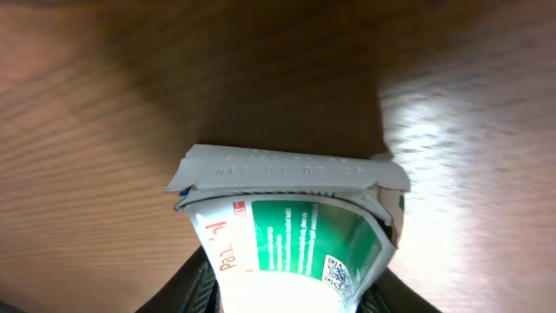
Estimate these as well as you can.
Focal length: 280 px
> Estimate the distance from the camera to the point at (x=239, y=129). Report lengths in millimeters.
Approx. 73 mm.
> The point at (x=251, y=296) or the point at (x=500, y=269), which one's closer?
The point at (x=251, y=296).
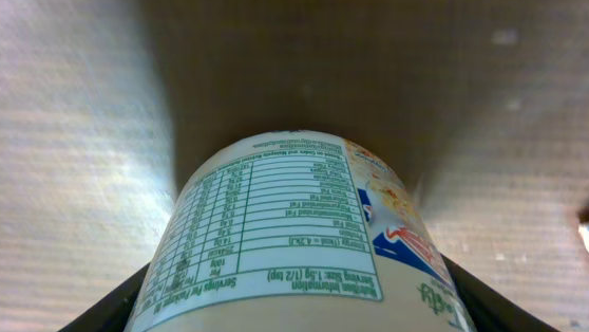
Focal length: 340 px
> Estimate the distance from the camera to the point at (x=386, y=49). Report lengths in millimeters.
Approx. 76 mm.
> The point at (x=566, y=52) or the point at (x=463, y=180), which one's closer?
The point at (x=566, y=52).
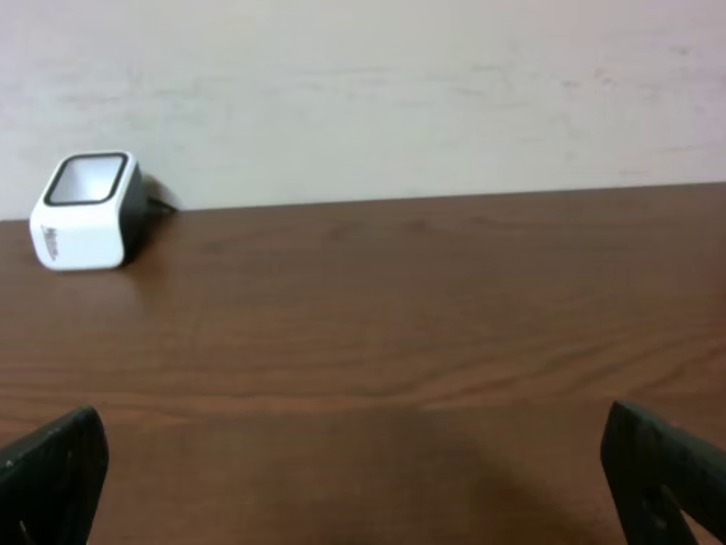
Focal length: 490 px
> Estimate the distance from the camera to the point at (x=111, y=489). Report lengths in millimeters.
Approx. 267 mm.
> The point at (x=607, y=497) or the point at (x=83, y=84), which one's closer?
The point at (x=607, y=497).
